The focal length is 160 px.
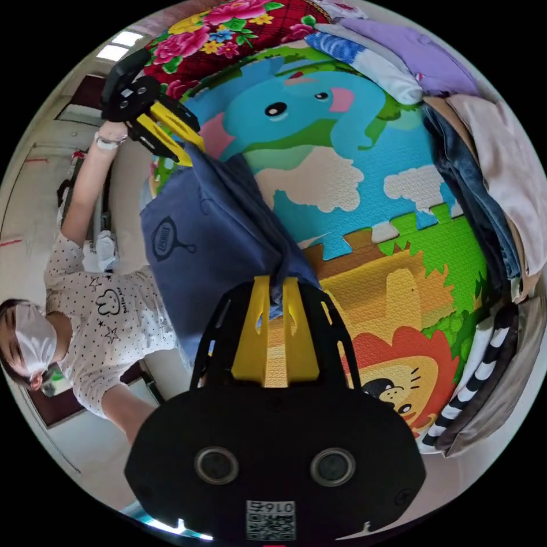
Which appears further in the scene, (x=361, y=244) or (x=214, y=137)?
(x=214, y=137)

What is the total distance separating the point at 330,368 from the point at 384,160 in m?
0.293

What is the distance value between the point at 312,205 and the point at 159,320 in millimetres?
624

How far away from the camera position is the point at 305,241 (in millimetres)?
239

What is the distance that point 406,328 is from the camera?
7.48 inches

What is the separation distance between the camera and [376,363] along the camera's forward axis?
0.679 feet

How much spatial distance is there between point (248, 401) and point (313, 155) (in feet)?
0.997

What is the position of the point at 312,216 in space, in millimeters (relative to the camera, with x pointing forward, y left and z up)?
(232, -59, 86)

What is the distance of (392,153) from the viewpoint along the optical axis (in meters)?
0.177

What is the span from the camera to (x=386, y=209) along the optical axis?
0.194m

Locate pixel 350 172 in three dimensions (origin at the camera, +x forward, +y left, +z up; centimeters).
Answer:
(20.6, -11.7, 15.4)

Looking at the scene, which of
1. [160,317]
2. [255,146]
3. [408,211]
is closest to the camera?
[408,211]

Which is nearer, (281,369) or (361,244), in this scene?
(361,244)

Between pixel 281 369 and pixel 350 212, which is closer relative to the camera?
pixel 350 212

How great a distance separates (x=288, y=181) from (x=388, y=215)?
16.2 centimetres

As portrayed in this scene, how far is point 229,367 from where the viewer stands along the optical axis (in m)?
0.060

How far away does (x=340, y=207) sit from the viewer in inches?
8.56

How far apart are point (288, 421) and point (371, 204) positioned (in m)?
0.260

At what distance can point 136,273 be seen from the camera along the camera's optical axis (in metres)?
0.521

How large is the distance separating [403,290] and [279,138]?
0.325m

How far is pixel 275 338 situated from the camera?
0.263 metres

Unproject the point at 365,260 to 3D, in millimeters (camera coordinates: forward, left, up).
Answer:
(210, -131, 19)

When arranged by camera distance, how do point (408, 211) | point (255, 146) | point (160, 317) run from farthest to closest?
point (160, 317)
point (255, 146)
point (408, 211)
